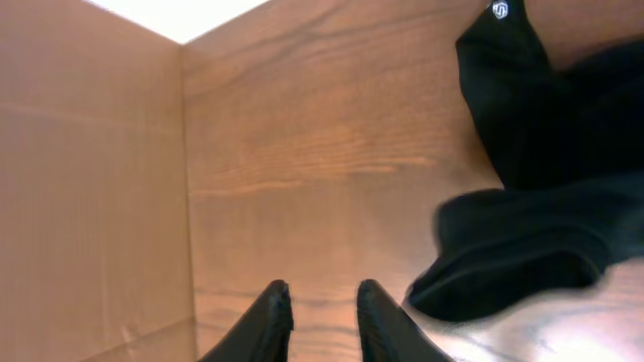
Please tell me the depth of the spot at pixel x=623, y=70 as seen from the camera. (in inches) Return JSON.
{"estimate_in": 13}
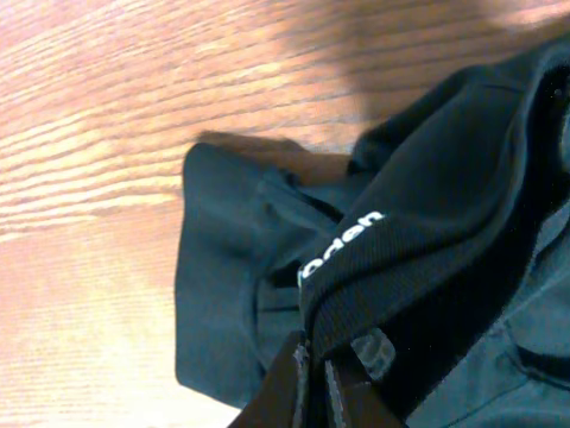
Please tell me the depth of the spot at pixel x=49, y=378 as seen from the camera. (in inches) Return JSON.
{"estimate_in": 15}
